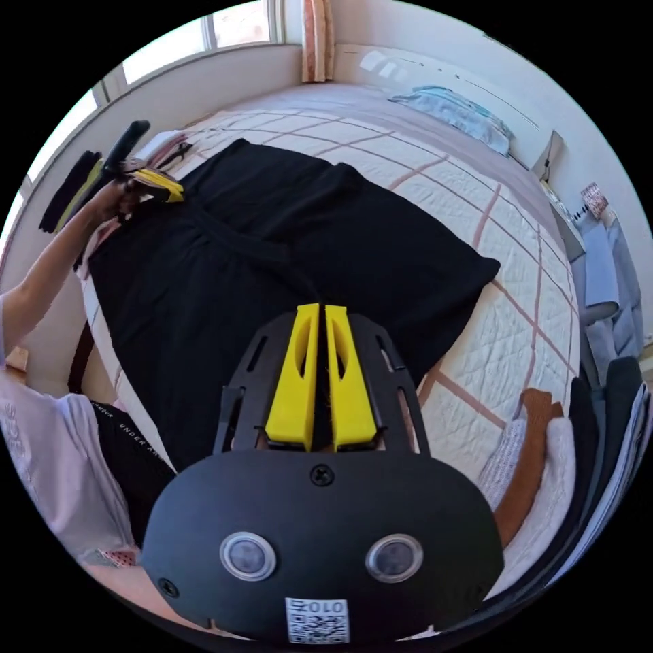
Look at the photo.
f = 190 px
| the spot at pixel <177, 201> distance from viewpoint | 0.30 metres |
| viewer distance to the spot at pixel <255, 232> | 0.28 metres |
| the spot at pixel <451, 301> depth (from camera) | 0.25 metres |
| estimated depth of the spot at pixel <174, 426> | 0.20 metres |
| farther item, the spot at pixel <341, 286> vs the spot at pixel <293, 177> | the spot at pixel <293, 177> |
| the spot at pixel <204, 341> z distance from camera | 0.23 metres |
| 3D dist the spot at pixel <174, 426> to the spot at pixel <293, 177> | 0.49 metres |
